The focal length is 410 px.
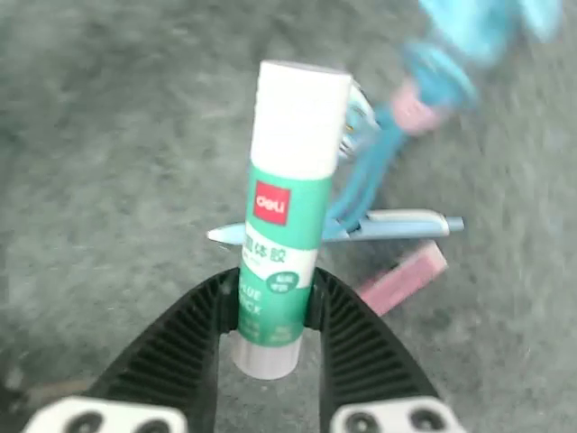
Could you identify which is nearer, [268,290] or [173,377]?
[173,377]

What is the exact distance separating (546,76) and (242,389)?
252mm

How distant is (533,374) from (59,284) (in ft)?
0.94

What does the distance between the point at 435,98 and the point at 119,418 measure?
0.709 feet

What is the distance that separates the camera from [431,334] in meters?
0.25

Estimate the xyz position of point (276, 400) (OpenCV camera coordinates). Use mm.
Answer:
(-12, 106, 235)

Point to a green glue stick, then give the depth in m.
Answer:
(290, 172), 0.098 m

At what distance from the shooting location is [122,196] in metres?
0.21

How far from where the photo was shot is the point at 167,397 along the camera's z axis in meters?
0.08

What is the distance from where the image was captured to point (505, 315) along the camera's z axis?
0.836 feet

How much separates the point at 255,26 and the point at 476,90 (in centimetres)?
12.8

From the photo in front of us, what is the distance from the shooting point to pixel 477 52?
0.752ft

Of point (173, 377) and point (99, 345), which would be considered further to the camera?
point (99, 345)

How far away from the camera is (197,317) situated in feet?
0.34

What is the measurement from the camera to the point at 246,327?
0.398 feet

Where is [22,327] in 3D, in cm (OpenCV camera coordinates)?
(-14.1, 5.7, 20.8)

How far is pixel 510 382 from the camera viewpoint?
26.2 cm

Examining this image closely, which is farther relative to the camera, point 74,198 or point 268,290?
point 74,198
